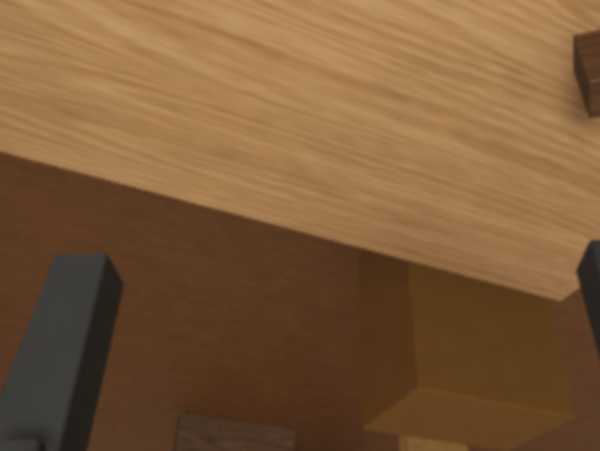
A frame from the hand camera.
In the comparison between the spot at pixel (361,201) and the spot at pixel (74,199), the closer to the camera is the spot at pixel (361,201).
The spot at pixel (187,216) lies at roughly 183 cm from the camera.
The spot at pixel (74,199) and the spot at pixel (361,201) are 132 cm apart.
